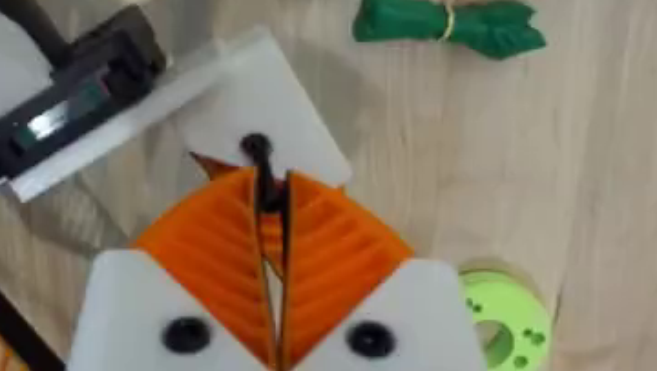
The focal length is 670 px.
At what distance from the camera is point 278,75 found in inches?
7.75

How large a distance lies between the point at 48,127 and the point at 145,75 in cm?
3.0

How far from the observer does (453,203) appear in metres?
0.428

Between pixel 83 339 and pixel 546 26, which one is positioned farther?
pixel 546 26

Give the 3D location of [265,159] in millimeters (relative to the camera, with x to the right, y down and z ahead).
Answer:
(-19, -8, 203)

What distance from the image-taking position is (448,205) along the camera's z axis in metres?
0.428

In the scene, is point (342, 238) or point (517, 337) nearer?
point (342, 238)

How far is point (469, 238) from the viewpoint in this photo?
43.9 centimetres

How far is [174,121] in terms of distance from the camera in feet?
0.647

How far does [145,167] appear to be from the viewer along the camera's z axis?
0.387 meters

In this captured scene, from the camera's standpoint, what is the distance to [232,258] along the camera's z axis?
166 millimetres

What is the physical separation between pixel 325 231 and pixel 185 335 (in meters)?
0.050

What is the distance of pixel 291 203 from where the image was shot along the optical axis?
18.0 cm

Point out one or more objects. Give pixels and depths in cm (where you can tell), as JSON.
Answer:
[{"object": "vegetable", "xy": [449, 21], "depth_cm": 36.4}, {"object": "thin dark screw", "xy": [258, 163]}]

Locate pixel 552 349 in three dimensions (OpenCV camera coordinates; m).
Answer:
(0.152, 0.112, 0.479)

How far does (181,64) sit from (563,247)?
0.332 meters

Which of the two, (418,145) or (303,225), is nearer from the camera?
(303,225)

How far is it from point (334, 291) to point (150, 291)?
0.043 metres
